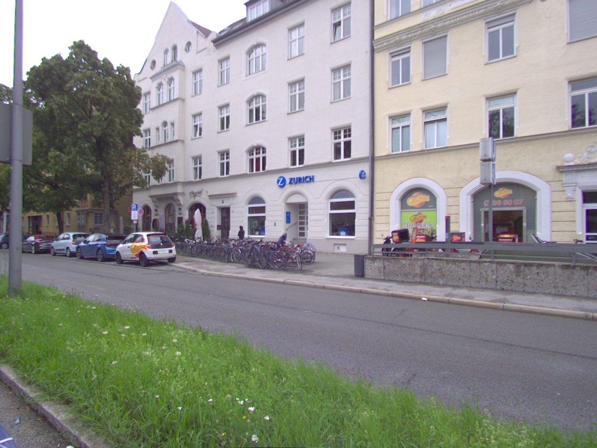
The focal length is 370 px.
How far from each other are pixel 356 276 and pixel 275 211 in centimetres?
1306

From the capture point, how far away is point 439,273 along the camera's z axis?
34.3 feet

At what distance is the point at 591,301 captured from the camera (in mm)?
8215

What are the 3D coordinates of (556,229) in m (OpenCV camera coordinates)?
(10.45, 0.19, 15.99)

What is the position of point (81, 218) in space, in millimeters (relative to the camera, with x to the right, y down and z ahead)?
(-26448, -591, 43547)

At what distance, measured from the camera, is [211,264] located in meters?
17.3

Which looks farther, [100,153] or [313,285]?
[100,153]

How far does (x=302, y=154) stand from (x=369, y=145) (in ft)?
26.4

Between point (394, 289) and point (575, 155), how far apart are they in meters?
11.0

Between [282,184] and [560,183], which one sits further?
[282,184]

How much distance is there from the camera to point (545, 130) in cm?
1626

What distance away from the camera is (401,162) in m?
19.9

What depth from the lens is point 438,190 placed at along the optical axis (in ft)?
61.3

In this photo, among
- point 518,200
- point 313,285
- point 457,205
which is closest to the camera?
point 313,285

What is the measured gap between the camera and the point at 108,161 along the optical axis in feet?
82.7

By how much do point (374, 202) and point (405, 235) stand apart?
288 cm

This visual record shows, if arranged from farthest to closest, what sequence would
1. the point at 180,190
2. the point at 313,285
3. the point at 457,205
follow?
the point at 180,190
the point at 457,205
the point at 313,285

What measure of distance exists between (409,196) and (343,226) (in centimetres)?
760

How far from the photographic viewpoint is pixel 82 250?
809 inches

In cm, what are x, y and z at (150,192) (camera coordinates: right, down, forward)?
(-1357, -278, 3327)

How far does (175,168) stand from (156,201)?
13.4ft

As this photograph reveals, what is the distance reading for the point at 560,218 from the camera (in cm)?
1591

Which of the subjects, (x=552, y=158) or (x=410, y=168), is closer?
(x=552, y=158)
